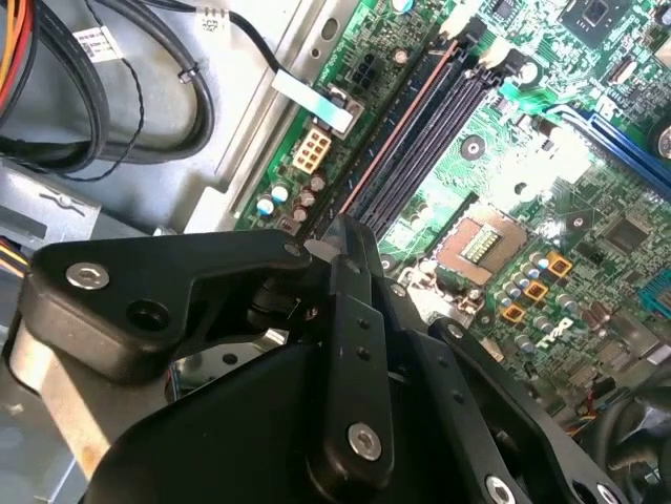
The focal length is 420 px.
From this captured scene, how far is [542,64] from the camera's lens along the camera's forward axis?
18.4 centimetres

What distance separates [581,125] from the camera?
0.183m

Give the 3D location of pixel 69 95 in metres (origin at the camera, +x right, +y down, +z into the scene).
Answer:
(-0.125, -0.074, 0.193)

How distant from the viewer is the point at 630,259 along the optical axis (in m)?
0.235

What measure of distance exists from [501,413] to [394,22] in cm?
15.6

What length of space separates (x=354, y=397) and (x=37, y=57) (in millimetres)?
212

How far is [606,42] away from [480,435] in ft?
0.620

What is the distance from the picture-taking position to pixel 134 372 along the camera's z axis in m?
0.065

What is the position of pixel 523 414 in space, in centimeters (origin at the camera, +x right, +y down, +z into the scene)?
(4.2, 3.6, 9.2)

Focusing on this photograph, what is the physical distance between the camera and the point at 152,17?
16.7 centimetres

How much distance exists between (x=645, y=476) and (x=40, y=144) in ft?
1.034

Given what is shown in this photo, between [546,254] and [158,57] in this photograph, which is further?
[546,254]

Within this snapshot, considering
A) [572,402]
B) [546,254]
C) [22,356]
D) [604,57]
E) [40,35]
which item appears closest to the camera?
[22,356]

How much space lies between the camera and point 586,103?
0.632ft

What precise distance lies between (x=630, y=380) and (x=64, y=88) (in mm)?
328

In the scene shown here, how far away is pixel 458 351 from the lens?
10.7cm

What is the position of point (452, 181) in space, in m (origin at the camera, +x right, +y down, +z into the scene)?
(0.058, -0.036, 0.208)

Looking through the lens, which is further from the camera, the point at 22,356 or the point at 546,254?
the point at 546,254

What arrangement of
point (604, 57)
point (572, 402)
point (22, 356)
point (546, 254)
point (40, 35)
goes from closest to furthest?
1. point (22, 356)
2. point (40, 35)
3. point (604, 57)
4. point (546, 254)
5. point (572, 402)

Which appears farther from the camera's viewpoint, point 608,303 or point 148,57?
point 608,303

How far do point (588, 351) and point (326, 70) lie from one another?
23.6 cm

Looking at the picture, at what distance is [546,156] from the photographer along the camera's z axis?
0.204 meters

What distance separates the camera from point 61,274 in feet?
0.218
